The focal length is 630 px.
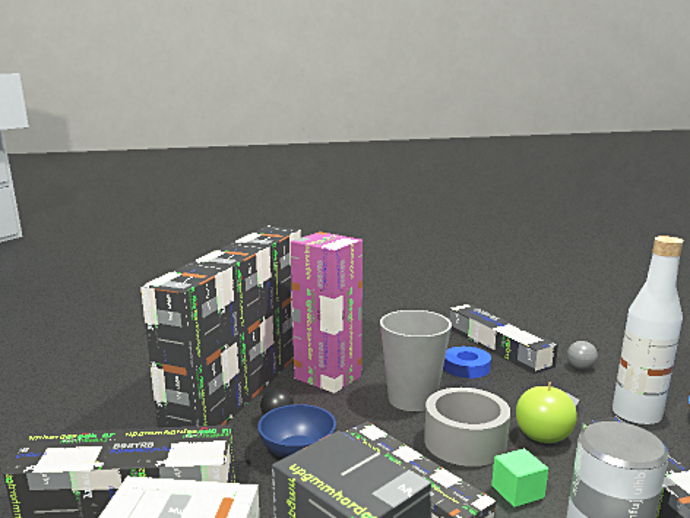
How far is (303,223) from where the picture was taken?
6.019 ft

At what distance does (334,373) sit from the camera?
854mm

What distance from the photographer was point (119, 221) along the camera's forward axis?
6.085 feet

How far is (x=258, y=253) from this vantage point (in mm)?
822

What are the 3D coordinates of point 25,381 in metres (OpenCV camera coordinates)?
(-0.461, 0.176, 0.896)

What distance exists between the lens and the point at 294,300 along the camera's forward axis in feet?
2.844

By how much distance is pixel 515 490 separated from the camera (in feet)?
2.055

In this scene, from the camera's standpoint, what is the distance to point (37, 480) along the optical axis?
578 mm

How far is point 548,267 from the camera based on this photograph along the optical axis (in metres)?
1.426

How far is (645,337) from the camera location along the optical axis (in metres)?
0.761
